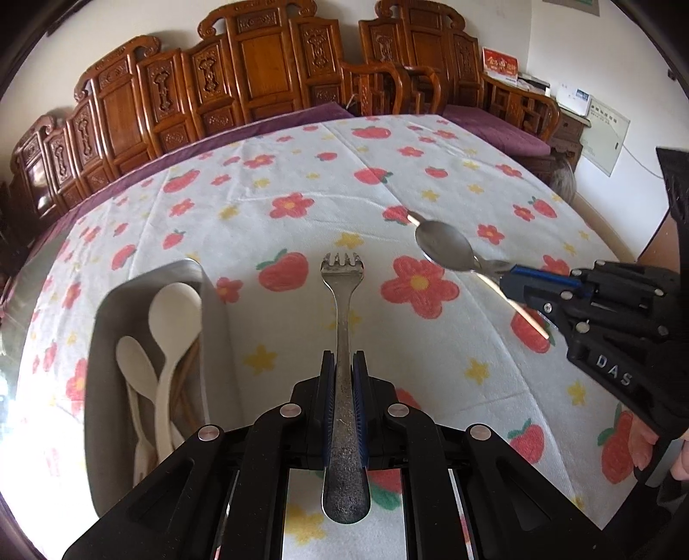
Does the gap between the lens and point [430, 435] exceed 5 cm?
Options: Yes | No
Yes
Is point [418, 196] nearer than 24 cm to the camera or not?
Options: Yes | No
No
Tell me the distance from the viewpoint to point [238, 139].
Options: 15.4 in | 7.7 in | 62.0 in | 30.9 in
30.9 in
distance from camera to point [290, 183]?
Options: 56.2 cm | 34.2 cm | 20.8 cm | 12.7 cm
34.2 cm
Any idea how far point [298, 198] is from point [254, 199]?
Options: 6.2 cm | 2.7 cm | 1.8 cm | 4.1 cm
6.2 cm
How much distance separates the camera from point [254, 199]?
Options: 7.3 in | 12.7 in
12.7 in
